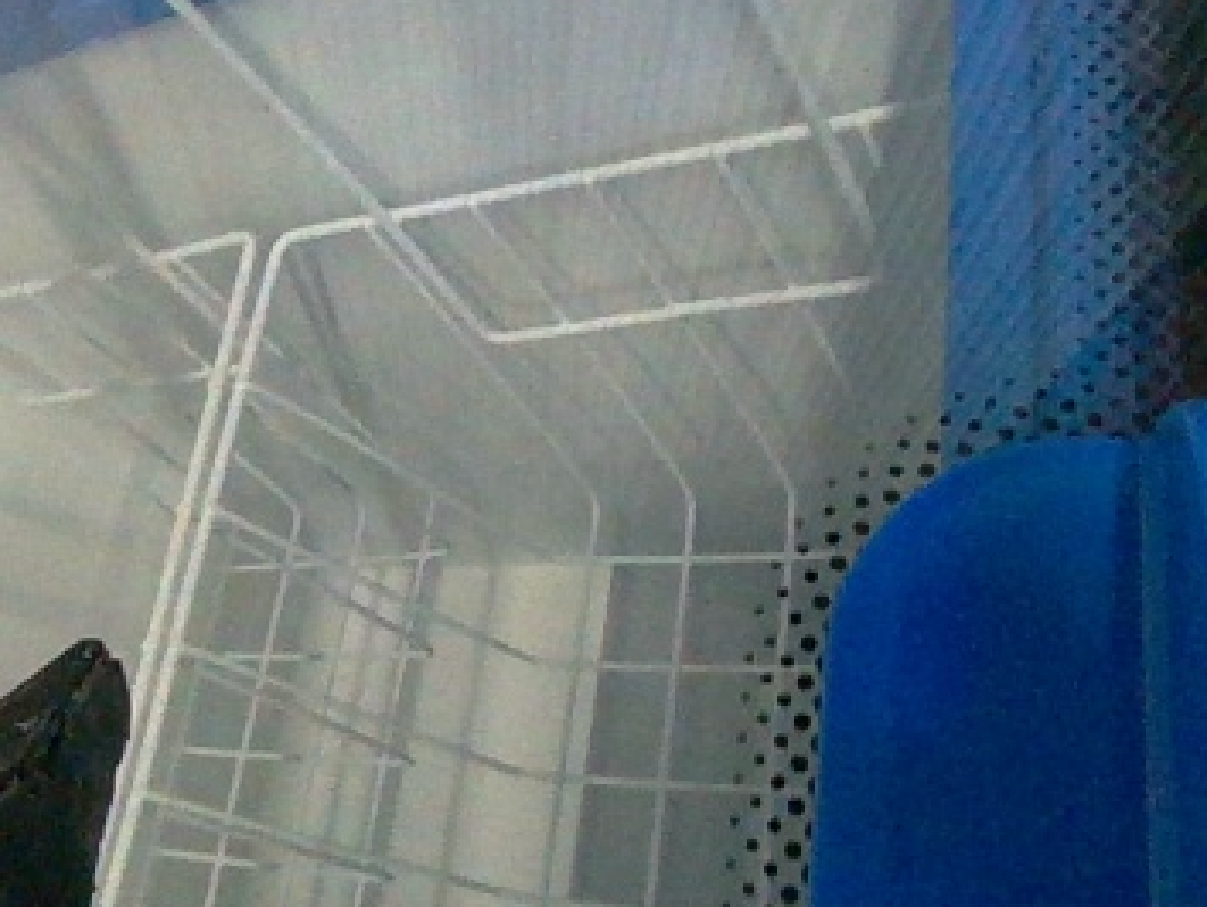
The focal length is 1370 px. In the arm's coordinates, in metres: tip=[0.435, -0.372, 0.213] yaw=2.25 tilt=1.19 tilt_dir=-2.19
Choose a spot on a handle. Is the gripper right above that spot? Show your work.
Handle: at (1021, 840)
Going straight down, the gripper lands at: (809, 796)
Offset right in the image ≈ 0.018 m
Offset up in the image ≈ -0.007 m
Image right, in the arm's axes = (cos(yaw), sin(yaw)) = (cos(2.25), sin(2.25)) = (-0.628, 0.778)
Image up, in the arm's axes = (-sin(yaw), cos(yaw)) = (-0.778, -0.628)
Move = offset right * image right + offset up * image up = 0.018 * (-0.628, 0.778) + (-0.007) * (-0.778, -0.628) = (-0.006, 0.018) m
Target = tip + move = (0.435, -0.372) + (-0.006, 0.018) = (0.429, -0.354) m
Distance to move = sqrt((-0.006)^2 + 0.018^2) = 0.019 m
Lined up (within 0.02 m)? 0.019 < 0.02, so yes
